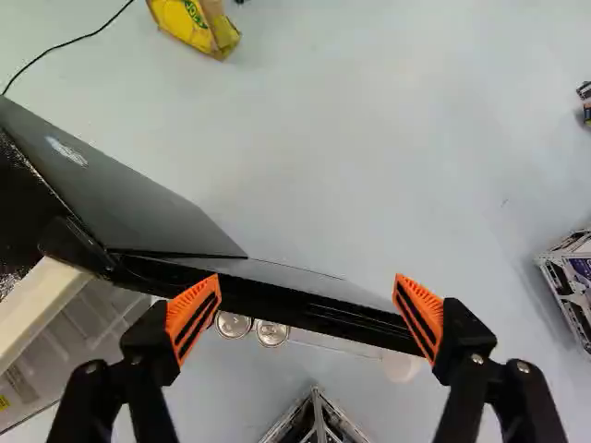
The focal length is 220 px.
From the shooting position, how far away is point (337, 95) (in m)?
1.186

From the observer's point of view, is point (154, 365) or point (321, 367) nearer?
point (154, 365)

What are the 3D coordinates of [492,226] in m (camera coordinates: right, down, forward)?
(0.939, -0.028, 1.100)

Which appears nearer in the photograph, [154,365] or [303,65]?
[154,365]

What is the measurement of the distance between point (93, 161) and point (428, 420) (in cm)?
150.0

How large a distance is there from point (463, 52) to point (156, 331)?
1856 millimetres

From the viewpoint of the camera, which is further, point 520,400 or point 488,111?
point 488,111

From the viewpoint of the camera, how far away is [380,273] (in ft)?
3.488

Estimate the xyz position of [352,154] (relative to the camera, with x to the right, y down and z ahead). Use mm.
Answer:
(242, -401, 1142)

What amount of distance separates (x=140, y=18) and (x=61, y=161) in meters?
1.564

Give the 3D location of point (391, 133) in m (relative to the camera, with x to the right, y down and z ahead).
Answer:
(0.451, -0.522, 1.163)

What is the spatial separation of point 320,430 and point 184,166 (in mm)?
1237

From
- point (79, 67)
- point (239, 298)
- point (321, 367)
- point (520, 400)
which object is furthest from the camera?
point (79, 67)

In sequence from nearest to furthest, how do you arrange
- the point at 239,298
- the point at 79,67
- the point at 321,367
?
the point at 239,298 → the point at 321,367 → the point at 79,67

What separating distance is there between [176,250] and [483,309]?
1.303 m

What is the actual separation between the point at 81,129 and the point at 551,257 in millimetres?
2387

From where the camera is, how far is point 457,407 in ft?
0.278

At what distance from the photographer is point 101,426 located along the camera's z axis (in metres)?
0.090

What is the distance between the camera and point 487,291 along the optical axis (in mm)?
1057

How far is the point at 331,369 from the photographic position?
0.994 metres

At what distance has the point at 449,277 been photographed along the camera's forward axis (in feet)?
3.497

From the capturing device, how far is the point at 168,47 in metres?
1.206

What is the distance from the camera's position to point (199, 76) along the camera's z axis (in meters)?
1.185
